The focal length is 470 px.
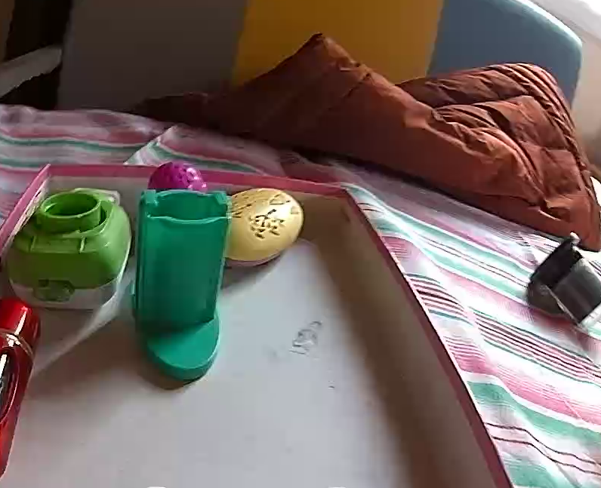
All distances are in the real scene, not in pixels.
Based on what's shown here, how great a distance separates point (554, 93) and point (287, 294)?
24.75 inches

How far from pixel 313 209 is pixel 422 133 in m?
0.18

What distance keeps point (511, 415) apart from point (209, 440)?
14.7 cm

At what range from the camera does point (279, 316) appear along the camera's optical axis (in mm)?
215

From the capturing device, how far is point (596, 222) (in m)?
0.53

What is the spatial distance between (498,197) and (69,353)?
0.42m

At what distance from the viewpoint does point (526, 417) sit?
208 mm

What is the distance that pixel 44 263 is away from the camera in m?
0.17

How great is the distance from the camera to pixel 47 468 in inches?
4.72

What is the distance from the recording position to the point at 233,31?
874 mm

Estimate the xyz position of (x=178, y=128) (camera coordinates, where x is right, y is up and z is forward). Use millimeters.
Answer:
(-108, 111, 415)

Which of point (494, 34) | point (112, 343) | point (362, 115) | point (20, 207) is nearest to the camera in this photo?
point (112, 343)

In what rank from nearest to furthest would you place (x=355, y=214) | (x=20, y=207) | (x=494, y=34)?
1. (x=20, y=207)
2. (x=355, y=214)
3. (x=494, y=34)

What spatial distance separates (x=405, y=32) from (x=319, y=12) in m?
0.17

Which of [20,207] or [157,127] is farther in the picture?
[157,127]

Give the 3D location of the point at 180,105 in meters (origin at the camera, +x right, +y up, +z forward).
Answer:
(-0.112, 0.143, 0.438)

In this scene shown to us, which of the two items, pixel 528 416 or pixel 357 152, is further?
pixel 357 152

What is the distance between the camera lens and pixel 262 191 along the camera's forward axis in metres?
0.27

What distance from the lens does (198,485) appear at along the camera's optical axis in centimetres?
13.1

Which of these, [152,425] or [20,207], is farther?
[20,207]

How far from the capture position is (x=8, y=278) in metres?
0.18

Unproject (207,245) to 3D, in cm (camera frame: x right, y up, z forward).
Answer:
(-3.4, 0.0, 16.8)

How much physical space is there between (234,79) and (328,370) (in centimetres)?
83.4
